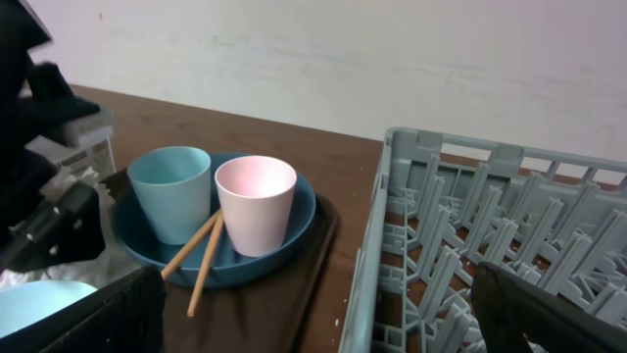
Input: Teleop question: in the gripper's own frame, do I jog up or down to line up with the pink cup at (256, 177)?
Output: down
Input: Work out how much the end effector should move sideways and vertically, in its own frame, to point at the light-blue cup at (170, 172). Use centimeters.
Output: left 14.8 cm, down 6.4 cm
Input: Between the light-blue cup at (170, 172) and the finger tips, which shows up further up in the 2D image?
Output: the light-blue cup at (170, 172)
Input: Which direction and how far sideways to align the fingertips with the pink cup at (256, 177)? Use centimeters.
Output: left 5.7 cm
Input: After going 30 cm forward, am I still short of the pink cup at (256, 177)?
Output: no
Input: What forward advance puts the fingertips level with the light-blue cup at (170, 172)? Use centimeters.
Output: approx. 23.1 cm
